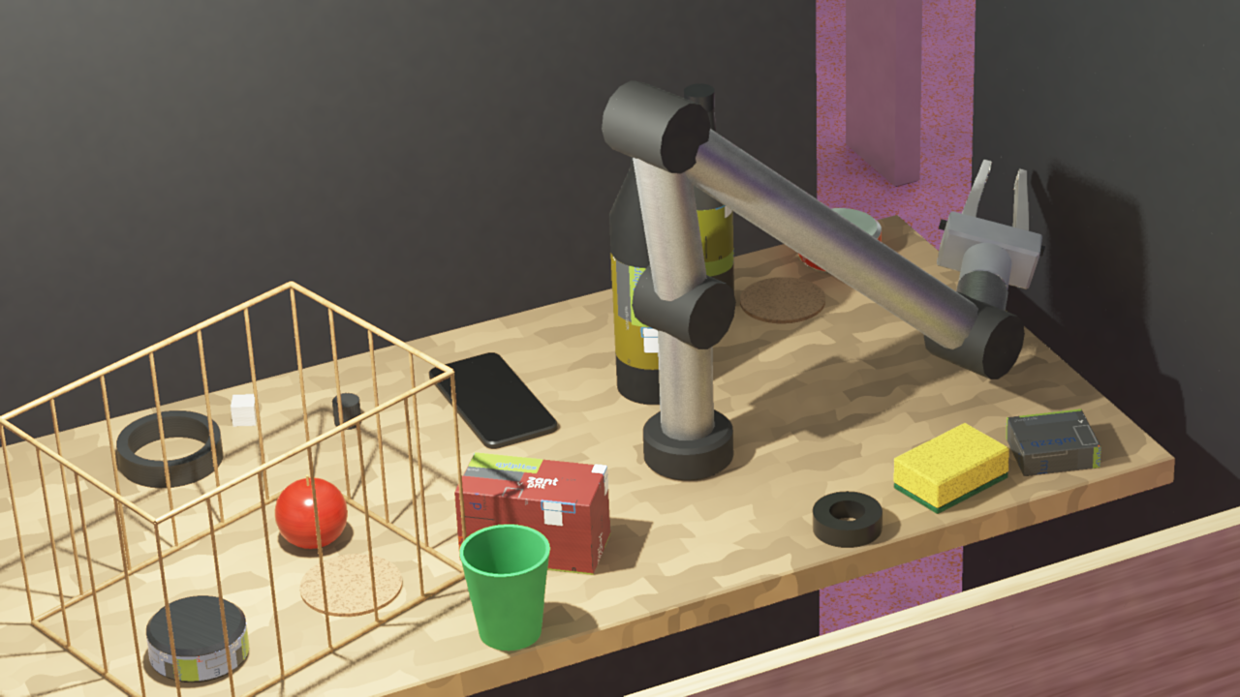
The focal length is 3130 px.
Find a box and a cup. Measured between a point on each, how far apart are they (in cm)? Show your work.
Box: pixel (1053, 442), depth ≈ 285.5 cm
Cup: pixel (507, 584), depth ≈ 260.8 cm
Difference across the image ≈ 50.1 cm
Depth difference = 285.5 - 260.8 = 24.7 cm
Straight-line distance = sqrt(difference across the image^2 + depth difference^2) = sqrt(50.1^2 + 24.7^2) = 55.9 cm
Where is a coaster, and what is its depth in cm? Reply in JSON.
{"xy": [783, 300], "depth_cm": 313.3}
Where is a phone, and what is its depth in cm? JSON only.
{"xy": [495, 401], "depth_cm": 298.3}
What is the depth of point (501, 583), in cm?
260.7
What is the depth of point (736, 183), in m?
2.724
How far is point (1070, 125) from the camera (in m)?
3.093
